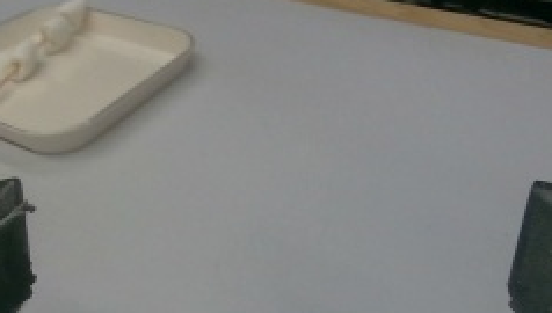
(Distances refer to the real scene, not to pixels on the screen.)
Point <42, 244> and point <307, 293> are 11.8 cm apart.
Point <142, 124> sits 29.5 cm from the camera.
The depth at point <307, 70> is 35.8 cm.
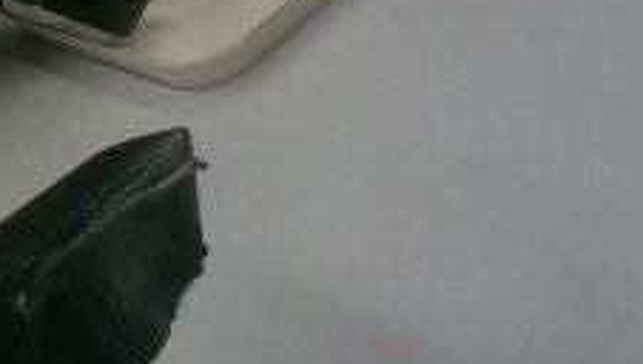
Point <635, 180> and point <18, 7> are 30.0 cm apart.
Point <143, 302> sits 8.1 cm from the camera.
The depth at point <635, 180> is 19.6 cm.
